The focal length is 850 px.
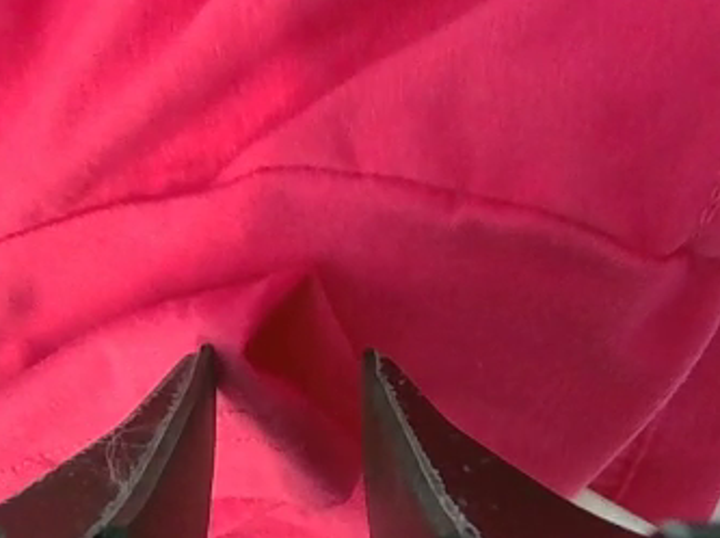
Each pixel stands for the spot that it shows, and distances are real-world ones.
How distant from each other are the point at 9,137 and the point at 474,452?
11.9 cm

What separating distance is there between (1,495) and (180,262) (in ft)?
0.25

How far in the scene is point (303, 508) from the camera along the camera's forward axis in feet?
0.57

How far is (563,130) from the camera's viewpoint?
5.25 inches

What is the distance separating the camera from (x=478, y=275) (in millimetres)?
142

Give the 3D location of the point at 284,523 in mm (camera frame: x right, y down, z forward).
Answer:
(-17, 56, 187)

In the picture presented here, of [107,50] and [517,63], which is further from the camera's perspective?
[107,50]

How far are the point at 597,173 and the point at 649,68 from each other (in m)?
0.02

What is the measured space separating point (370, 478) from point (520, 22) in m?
0.07

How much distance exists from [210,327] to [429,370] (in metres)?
0.04

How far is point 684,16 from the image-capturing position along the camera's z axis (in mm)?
125

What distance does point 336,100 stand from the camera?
14.3 cm

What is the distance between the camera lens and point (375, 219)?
5.62 inches

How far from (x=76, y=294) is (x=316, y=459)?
2.35 inches

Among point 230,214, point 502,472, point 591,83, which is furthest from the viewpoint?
point 230,214

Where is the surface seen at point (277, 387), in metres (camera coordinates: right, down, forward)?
(-0.015, 0.021, 0.151)

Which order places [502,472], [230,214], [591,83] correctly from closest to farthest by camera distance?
[502,472] < [591,83] < [230,214]

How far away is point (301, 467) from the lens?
6.03 inches

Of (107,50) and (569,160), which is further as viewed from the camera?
(107,50)

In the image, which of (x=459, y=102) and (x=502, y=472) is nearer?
(x=502, y=472)

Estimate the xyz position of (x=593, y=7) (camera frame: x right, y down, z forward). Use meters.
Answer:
(0.035, -0.039, 0.129)

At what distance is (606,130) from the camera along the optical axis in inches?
5.20

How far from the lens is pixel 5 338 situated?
0.18 m
